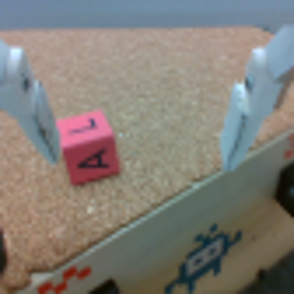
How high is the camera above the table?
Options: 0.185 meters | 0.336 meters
0.185 meters
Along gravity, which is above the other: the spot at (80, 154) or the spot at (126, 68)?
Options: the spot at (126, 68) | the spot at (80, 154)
the spot at (80, 154)
